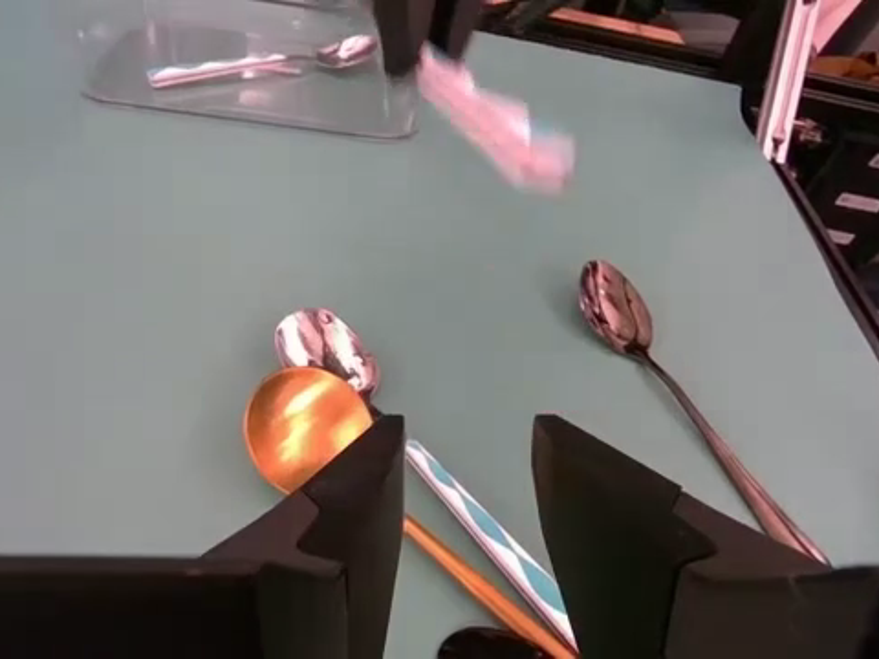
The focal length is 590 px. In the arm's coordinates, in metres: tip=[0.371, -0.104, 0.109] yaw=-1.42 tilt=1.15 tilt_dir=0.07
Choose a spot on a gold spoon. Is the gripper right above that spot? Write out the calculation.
Gold spoon: pixel (301, 421)
Spot straight below the gripper: (381, 647)
Error right in the picture ~ -0.036 m
Error up in the picture ~ 0.065 m
Picture right, in the arm's axes = (cos(yaw), sin(yaw)) = (cos(-1.42), sin(-1.42)) = (0.150, -0.989)
Picture up, in the arm's axes = (-sin(yaw), cos(yaw)) = (0.989, 0.150)
Move = error right * picture right + error up * picture up = -0.036 * (0.150, -0.989) + 0.065 * (0.989, 0.150) = (0.059, 0.045) m
Goal = tip + move = (0.371, -0.104) + (0.059, 0.045) = (0.430, -0.059) m
Length of the move = sqrt(0.059**2 + 0.045**2) = 0.074 m
Lined up (within 0.02 m)? 0.074 >= 0.02, so no
